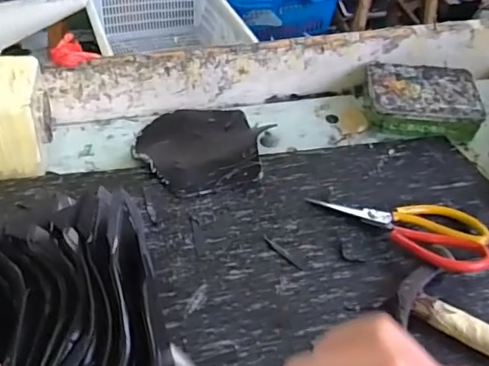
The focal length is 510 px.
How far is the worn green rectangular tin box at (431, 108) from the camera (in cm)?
73.6
